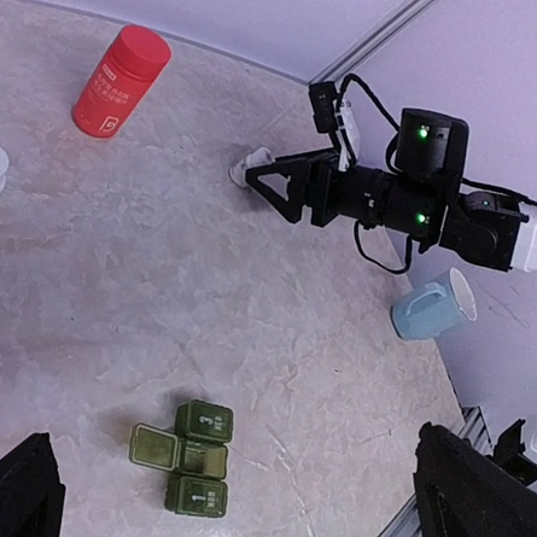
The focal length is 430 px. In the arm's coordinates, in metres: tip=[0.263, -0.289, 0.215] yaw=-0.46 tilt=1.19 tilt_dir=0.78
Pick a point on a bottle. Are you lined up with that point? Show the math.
Bottle: pixel (138, 54)
Where the gripper would land if it went straight down: (34, 477)
Error right in the picture ≈ -0.018 m (measured in the arm's xy plane; from this camera angle, the point appears right of the landing spot)
Error up in the picture ≈ 0.302 m
Picture right, in the arm's axes = (cos(yaw), sin(yaw)) = (cos(-0.46), sin(-0.46)) = (0.896, -0.444)
Picture up, in the arm's axes = (-sin(yaw), cos(yaw)) = (0.444, 0.896)
Move = error right × picture right + error up × picture up = -0.018 × (0.896, -0.444) + 0.302 × (0.444, 0.896) = (0.118, 0.279) m
New position = tip + move = (0.263, -0.289) + (0.118, 0.279) = (0.381, -0.010) m
Distance to move = √(0.118² + 0.279²) = 0.303 m
Lined up (within 0.02 m)? 0.303 ≥ 0.02, so no
